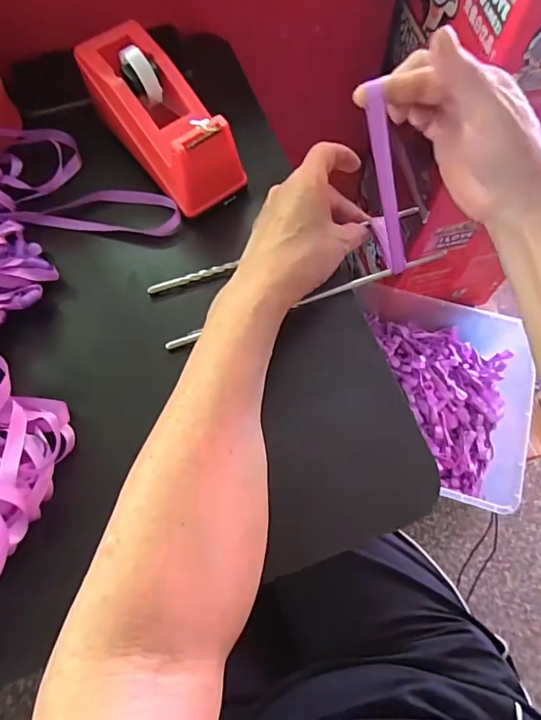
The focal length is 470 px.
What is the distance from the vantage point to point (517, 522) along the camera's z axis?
1001mm

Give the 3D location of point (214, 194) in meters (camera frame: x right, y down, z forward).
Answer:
(-0.045, -0.132, 0.375)

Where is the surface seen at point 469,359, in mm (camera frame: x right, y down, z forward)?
(331, -1, 777)

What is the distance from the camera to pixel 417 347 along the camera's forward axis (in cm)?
78.1

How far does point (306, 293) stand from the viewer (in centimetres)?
31.9

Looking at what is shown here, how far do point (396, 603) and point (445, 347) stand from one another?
44.2cm

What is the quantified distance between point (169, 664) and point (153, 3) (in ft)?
1.95

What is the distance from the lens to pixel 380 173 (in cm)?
31.7

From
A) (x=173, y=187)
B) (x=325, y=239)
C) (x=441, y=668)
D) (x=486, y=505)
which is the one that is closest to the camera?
(x=325, y=239)

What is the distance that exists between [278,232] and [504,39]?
270mm

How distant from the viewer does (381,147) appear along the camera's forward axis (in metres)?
0.31

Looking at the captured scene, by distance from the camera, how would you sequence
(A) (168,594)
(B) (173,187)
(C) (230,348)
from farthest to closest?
1. (B) (173,187)
2. (C) (230,348)
3. (A) (168,594)

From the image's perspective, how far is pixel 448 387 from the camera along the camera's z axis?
2.406ft

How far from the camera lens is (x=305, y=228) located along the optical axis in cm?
30.8

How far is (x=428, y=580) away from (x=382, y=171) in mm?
422

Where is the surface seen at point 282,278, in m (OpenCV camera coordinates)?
(0.008, -0.052, 0.298)

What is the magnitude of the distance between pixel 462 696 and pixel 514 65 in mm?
536

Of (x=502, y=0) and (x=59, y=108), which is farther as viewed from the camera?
(x=59, y=108)

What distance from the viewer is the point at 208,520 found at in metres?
0.24

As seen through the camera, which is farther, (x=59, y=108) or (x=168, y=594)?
(x=59, y=108)

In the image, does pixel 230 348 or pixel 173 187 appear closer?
pixel 230 348

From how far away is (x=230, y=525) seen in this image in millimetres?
252

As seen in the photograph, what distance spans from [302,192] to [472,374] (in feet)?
1.82
